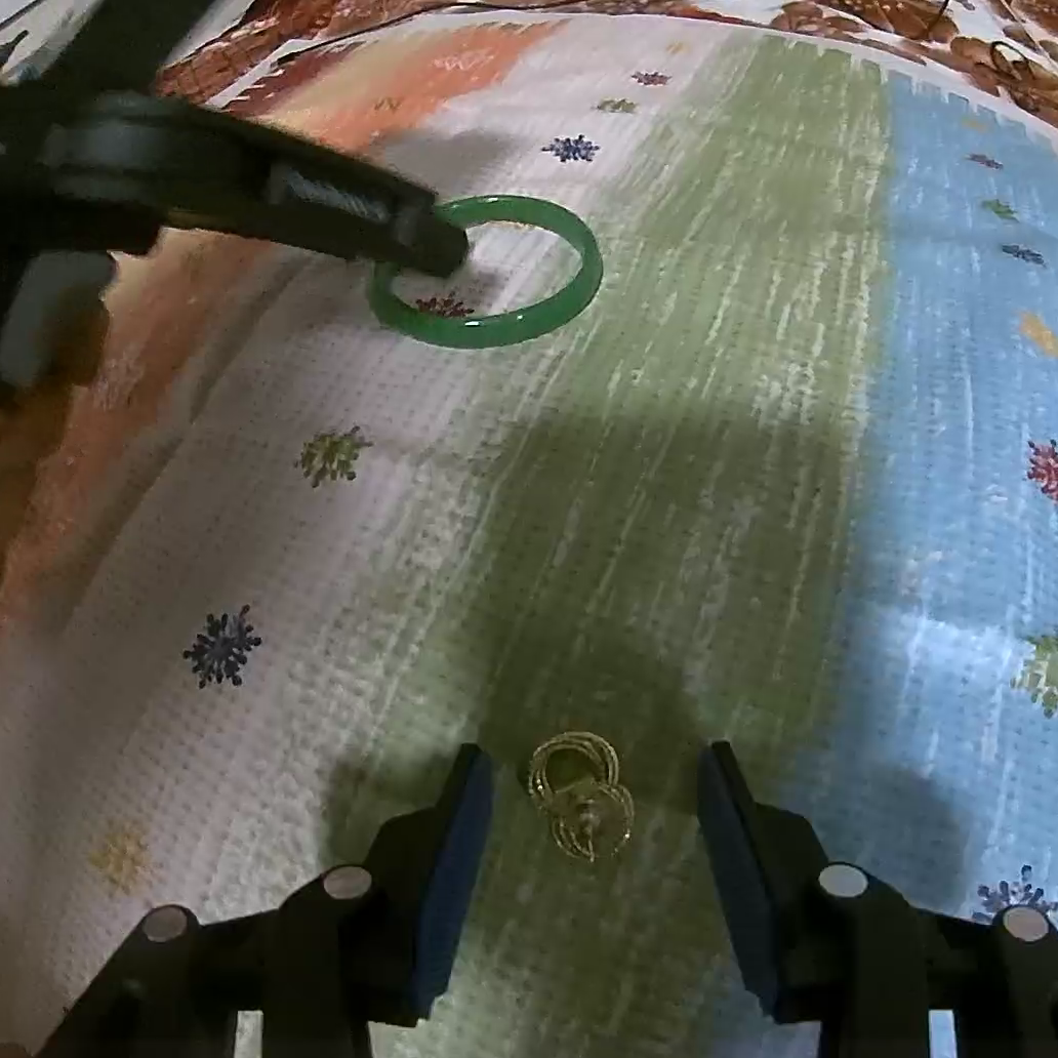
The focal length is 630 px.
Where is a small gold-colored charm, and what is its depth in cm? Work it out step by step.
Pixel: (573, 783)
Endpoints: (555, 737), (613, 855)
Span in the image = sqrt((613 - 555)^2 + (855 - 737)^2) = 131 px
Real span ≈ 2.6 cm
Distance = focal length * real span / span in the image = 630 * 2.6 / 131 = 12.5 cm
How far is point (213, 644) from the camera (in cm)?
13.3
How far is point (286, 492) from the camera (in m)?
0.149
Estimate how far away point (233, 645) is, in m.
0.133
